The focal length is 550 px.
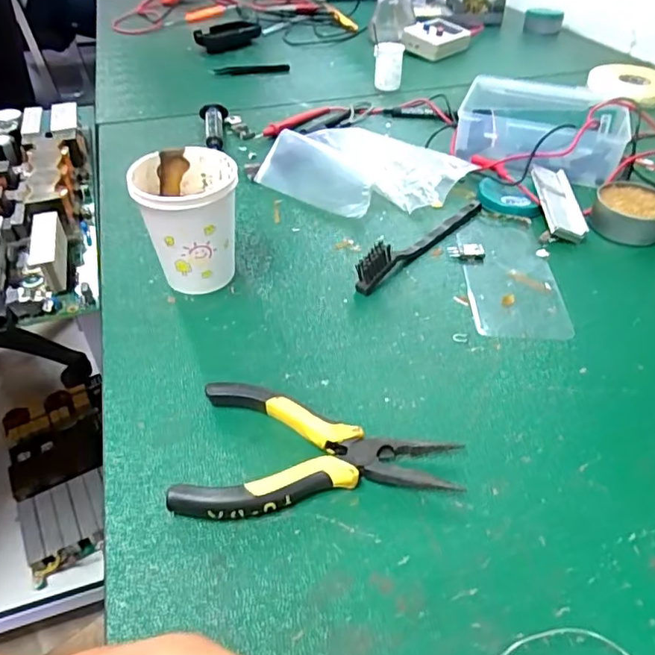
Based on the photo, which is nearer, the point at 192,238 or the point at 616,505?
the point at 616,505

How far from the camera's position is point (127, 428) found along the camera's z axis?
0.337m

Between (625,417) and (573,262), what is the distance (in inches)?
6.24

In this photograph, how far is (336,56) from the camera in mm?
836

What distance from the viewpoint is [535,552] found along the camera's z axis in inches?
11.07

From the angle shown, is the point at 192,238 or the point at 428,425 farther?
the point at 192,238

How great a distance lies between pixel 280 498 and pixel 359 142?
1.393ft

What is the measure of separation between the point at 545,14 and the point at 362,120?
515 millimetres

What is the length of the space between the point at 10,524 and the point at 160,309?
0.710 metres

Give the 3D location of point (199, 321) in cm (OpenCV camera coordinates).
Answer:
(-9.3, -0.5, 40.4)

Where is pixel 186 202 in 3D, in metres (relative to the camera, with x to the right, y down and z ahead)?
(-0.091, -0.081, 0.355)

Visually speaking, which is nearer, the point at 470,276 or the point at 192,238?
the point at 192,238

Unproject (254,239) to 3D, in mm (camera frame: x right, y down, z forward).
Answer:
(-63, -76, 475)

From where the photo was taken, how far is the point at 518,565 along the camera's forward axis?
0.276 m

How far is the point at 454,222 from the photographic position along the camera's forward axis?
19.19 inches

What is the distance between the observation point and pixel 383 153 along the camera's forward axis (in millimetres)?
573

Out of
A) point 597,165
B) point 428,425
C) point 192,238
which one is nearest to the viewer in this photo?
point 428,425

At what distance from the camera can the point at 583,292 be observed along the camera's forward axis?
425 mm

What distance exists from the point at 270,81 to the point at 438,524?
646mm

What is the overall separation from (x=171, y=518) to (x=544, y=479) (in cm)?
20.2

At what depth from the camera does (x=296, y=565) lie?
276mm

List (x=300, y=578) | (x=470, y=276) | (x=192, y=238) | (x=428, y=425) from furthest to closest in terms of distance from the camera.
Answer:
1. (x=470, y=276)
2. (x=192, y=238)
3. (x=428, y=425)
4. (x=300, y=578)

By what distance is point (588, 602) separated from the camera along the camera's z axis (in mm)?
263
